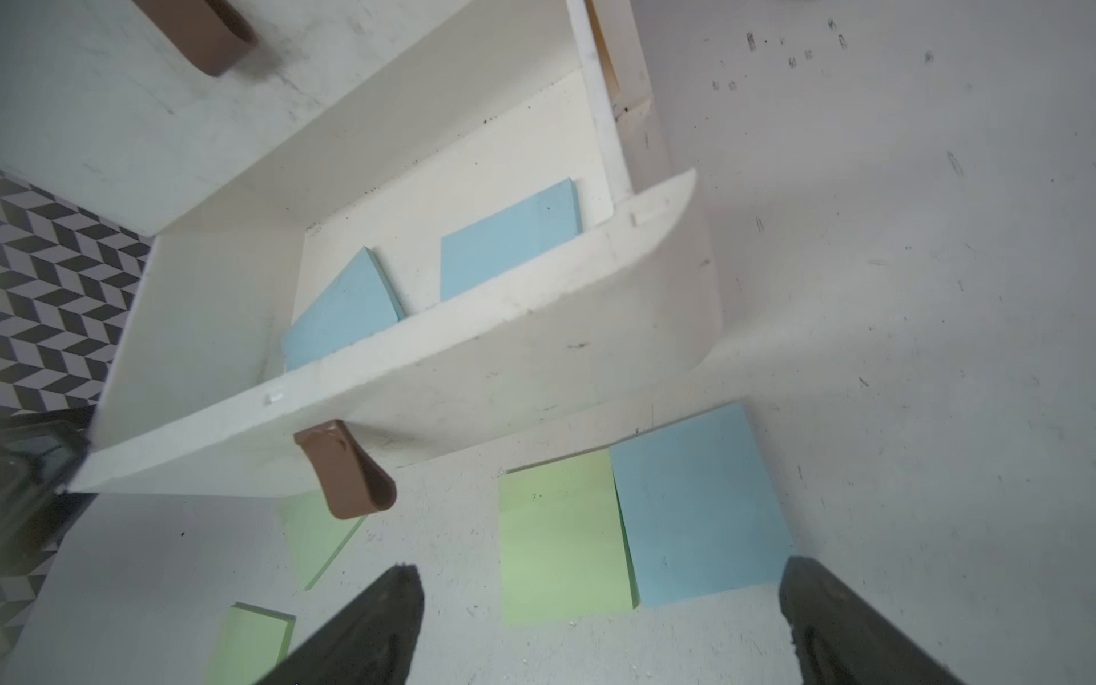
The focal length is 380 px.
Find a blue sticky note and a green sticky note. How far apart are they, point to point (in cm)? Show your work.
Blue sticky note: pixel (705, 529), depth ≈ 18.7 cm
Green sticky note: pixel (565, 557), depth ≈ 20.8 cm
Difference in the image plane ≈ 7.2 cm
Depth difference = 20.8 − 18.7 = 2.1 cm
Total distance = √(difference in the image plane² + depth difference²) = √(7.2² + 2.1²) = 7.5 cm
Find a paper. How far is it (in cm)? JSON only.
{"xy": [257, 631], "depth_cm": 27.3}
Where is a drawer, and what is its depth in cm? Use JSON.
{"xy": [511, 105], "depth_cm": 20.2}
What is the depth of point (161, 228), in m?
0.20
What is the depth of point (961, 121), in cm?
21.2
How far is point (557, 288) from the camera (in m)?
0.08
